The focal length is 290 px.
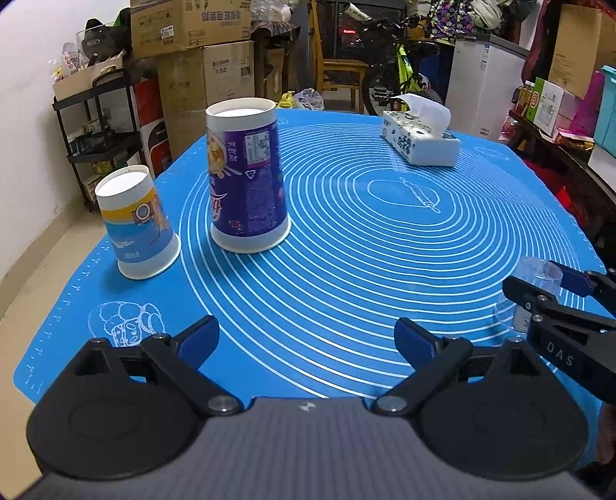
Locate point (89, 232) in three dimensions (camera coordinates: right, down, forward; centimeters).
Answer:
(-93.6, -7.7, 96.0)

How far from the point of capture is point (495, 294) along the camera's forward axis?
0.228 m

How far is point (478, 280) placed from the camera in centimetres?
24.2

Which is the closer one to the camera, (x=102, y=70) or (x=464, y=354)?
(x=464, y=354)

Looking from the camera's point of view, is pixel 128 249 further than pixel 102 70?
No

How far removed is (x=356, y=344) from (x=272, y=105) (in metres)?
0.194

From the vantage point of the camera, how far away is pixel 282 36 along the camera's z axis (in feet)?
4.426

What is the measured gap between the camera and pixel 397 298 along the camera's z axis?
227mm

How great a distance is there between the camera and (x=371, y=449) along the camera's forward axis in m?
0.045

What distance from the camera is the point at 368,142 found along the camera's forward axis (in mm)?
473

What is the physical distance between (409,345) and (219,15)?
118.3 cm

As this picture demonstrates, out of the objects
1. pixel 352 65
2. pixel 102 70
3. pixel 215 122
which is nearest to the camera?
pixel 215 122

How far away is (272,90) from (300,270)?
1.608m

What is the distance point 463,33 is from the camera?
1241mm

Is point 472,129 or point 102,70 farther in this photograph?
point 472,129

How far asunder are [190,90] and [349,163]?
2.761ft

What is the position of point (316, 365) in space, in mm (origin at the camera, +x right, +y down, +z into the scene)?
(5, 77, 183)

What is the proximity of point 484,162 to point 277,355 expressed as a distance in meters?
0.509

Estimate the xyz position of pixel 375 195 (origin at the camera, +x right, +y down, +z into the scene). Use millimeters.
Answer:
(82, -67, 341)

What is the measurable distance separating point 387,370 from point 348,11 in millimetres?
1618

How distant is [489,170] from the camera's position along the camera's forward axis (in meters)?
0.435

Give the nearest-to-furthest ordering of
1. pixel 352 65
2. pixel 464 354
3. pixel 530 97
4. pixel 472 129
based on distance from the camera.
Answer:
pixel 464 354 → pixel 530 97 → pixel 472 129 → pixel 352 65

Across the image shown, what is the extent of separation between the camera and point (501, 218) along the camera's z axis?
323 mm
